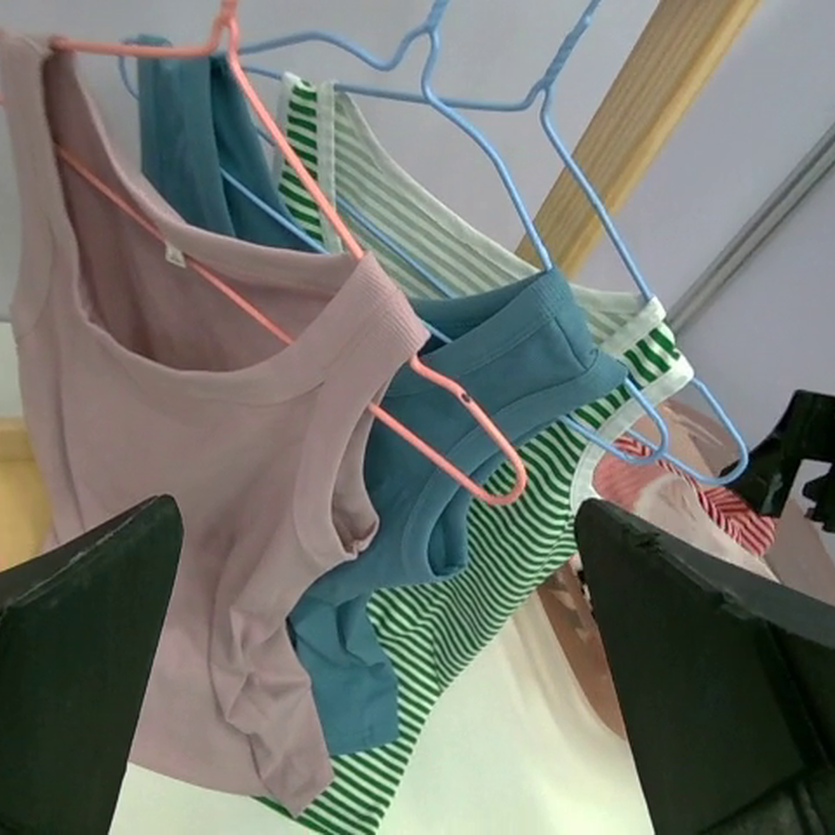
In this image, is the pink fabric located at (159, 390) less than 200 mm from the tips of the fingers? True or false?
False.
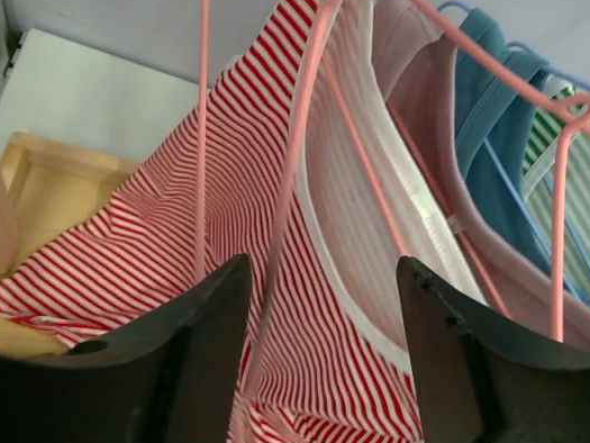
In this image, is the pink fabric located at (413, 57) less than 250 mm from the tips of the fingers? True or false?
True.
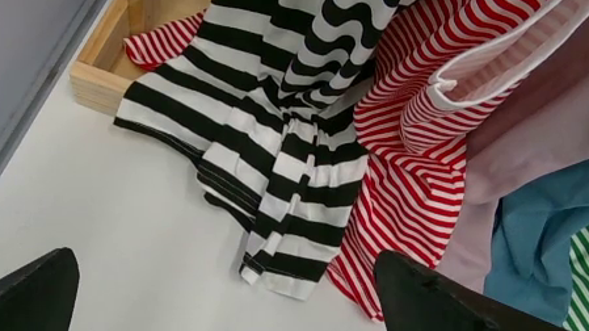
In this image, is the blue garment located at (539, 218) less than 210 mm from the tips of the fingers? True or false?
False.
